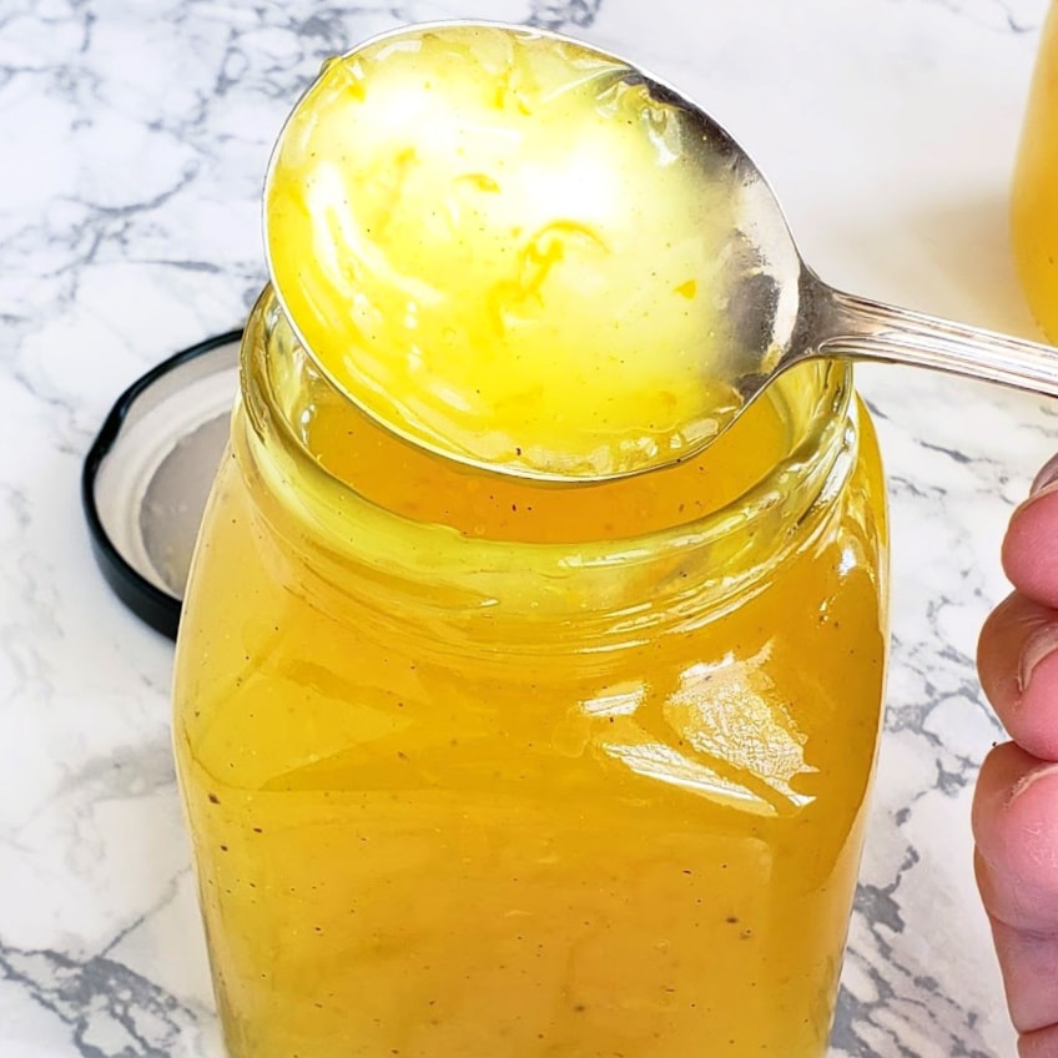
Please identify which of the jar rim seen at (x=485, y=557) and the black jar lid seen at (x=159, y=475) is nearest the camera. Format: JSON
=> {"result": "jar rim"}
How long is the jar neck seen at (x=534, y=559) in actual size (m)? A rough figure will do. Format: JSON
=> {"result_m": 0.06}
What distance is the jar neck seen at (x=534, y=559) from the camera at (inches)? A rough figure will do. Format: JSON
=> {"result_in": 10}
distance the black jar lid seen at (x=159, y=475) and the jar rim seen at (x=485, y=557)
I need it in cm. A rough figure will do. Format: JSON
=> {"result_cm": 16}
